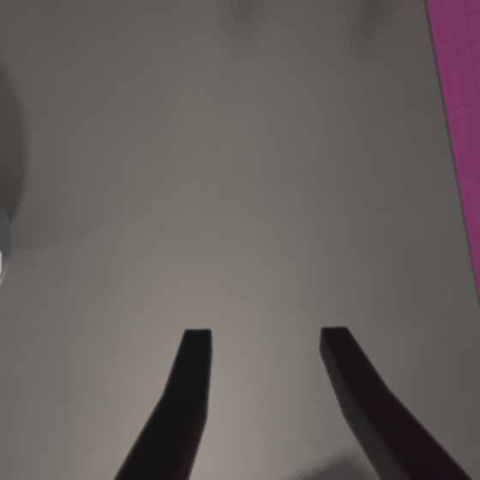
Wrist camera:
Operator: In which lateral direction, left or right, does point column 121, row 451 sit relative to the gripper?
Robot: Left.
Operator: how far do I still have to push forward to be even with point column 121, row 451
Give it in cm. A rough figure will do.
Robot: 8 cm.
Operator: How far ahead of your fingertips is point column 158, row 141, counting only the way the gripper faces, in cm? A rough figure will do.
Robot: 6 cm.
Operator: How much lateral travel brings the tool tip in line with point column 182, row 321, in cm? A rough figure will do.
Robot: 4 cm to the left.
Operator: What's the along-axis gap between the gripper tips and point column 182, row 321, in cm? A rough figure will do.
Robot: 7 cm.
Operator: What is the lateral distance, with direction, from the gripper tips to point column 158, row 141, in cm? A rough figure will do.
Robot: 4 cm to the left.
Operator: What is the vertical displacement of point column 121, row 451 from the gripper axis in the gripper frame, in cm? A rough figure will do.
Robot: 14 cm down.
Operator: Would the jaws have to travel up or down in the wrist-cam image to be aimed directly at point column 158, row 141?
Robot: Up.
